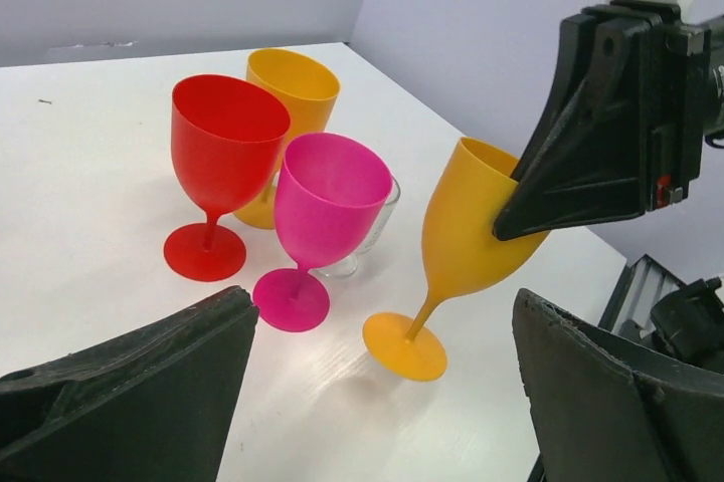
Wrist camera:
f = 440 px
Prompt: If the yellow goblet located at column 470, row 260 and the pink cup were packed in a box in reverse order from how the photo shows them, which side would the yellow goblet located at column 470, row 260 be on, left or right?
[A] right
[B] left
Response: [B] left

Prompt: To place a caption next to the yellow goblet located at column 470, row 260 outside the gap between the yellow goblet located at column 470, row 260 and the gripper, should it sit to the right or left of the yellow goblet located at column 470, row 260?
[A] right
[B] left
Response: [A] right

Prompt: Which of the gripper's sides, left or right, faces the pink cup from the wrist camera's view?
[A] left
[B] right
Response: [A] left

Prompt: If y counts upward from the bottom of the image, does min(y of the red goblet located at column 230, row 125, y of the yellow goblet located at column 470, row 260) equal the y of the red goblet located at column 230, row 125?
[A] no
[B] yes
Response: [A] no

Prompt: If the photo is cropped starting at the lower edge, would the yellow goblet located at column 470, row 260 be removed before the red goblet located at column 230, row 125?
[A] no
[B] yes
Response: [B] yes

